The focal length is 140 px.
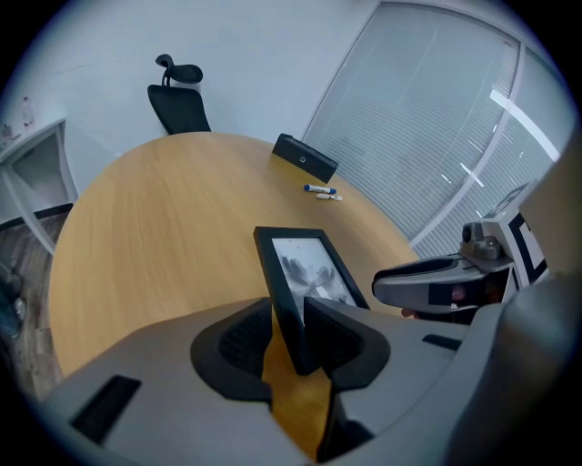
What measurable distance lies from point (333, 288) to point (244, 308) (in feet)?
0.361

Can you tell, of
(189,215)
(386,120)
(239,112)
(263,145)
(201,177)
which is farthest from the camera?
(239,112)

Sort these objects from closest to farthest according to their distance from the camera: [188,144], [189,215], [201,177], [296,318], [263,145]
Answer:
[296,318], [189,215], [201,177], [188,144], [263,145]

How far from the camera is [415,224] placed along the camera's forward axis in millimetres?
642

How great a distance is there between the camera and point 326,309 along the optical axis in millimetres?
79

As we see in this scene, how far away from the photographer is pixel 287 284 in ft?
0.455

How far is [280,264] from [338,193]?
434 millimetres

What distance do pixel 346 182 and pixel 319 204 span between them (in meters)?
0.538

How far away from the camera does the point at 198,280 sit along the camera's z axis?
0.358 feet

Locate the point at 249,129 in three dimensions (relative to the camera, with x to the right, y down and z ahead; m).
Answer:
(-0.356, -0.861, 0.974)

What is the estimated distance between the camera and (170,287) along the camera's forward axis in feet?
0.305

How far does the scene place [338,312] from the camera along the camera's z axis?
0.234 feet

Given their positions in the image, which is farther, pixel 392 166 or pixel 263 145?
pixel 392 166

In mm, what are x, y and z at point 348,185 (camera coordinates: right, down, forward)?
(324, -270, 735)

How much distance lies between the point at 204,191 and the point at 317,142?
115.1 cm

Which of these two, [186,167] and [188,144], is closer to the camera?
[186,167]

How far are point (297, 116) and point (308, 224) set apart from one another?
4.111 feet

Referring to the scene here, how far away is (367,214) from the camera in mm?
494

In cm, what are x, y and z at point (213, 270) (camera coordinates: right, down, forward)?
(-7.8, 3.8, 12.2)

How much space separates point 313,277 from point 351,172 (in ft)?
3.144

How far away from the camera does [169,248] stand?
0.373 feet

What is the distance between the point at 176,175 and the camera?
19.0 cm

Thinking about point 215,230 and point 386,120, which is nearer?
point 215,230
